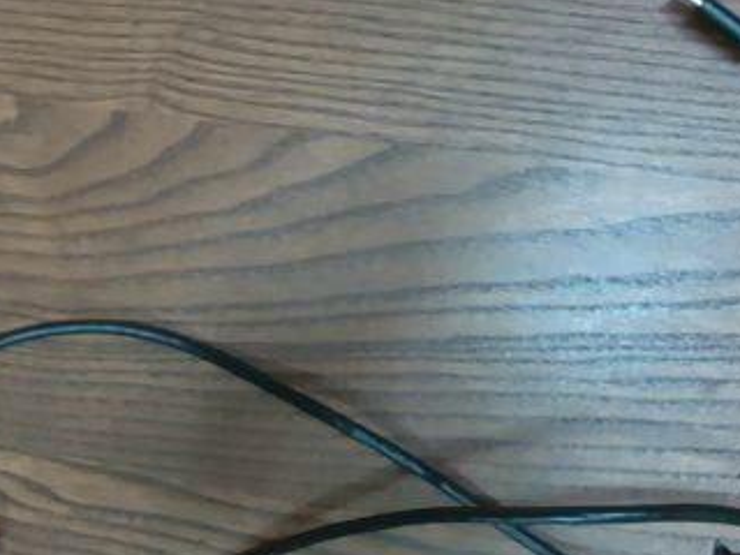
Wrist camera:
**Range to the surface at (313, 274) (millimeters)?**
about 246 mm

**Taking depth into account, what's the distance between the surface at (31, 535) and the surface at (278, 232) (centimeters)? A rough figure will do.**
about 13 cm

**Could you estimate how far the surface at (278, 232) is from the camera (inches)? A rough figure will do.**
about 10 in

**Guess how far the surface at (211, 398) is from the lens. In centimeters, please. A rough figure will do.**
about 25 cm

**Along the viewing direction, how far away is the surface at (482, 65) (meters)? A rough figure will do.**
about 0.25 m

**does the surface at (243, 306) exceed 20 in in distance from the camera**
no

